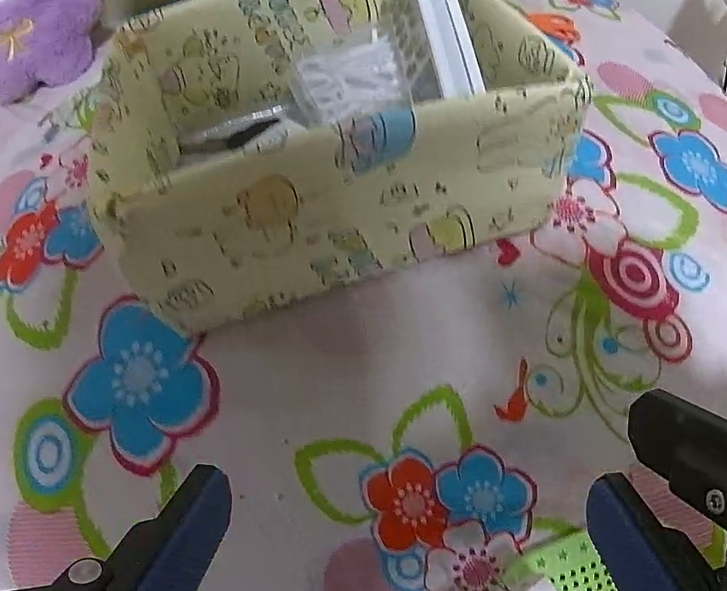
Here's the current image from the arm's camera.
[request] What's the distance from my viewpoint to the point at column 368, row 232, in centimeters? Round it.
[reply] 20 centimeters
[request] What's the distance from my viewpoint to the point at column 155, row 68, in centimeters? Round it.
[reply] 24 centimeters
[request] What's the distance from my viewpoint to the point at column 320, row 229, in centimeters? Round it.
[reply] 19 centimeters
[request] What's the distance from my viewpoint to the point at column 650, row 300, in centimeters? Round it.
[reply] 23 centimeters
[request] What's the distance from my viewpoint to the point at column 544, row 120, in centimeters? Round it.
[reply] 17 centimeters
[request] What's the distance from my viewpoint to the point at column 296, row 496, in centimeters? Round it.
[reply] 19 centimeters
